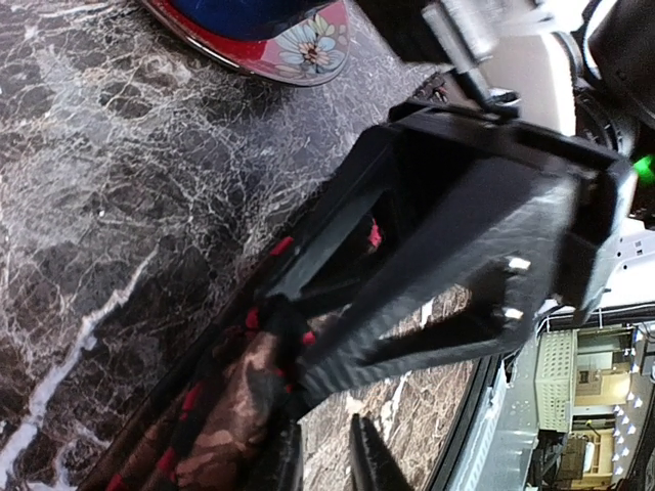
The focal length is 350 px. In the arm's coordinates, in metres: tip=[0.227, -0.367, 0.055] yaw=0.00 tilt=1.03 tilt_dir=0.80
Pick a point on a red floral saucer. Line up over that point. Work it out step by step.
Red floral saucer: pixel (305, 56)
Spot straight below the gripper: (239, 410)
Offset right in the picture ≈ 0.021 m
Offset up in the picture ≈ 0.167 m
Picture right, in the arm's axes = (cos(yaw), sin(yaw)) = (cos(0.00), sin(0.00)) = (1.000, 0.000)
Picture up, in the arm's axes = (-sin(yaw), cos(yaw)) = (0.000, 1.000)
Move = offset right * picture right + offset up * picture up = 0.021 * (1.000, 0.000) + 0.167 * (0.000, 1.000) = (0.021, 0.167) m
Goal = tip + move = (0.227, -0.367) + (0.021, 0.167) = (0.248, -0.200) m
Distance to move = sqrt(0.021^2 + 0.167^2) = 0.168 m
Lined up before moving (within 0.02 m)? 0.168 >= 0.02, so no
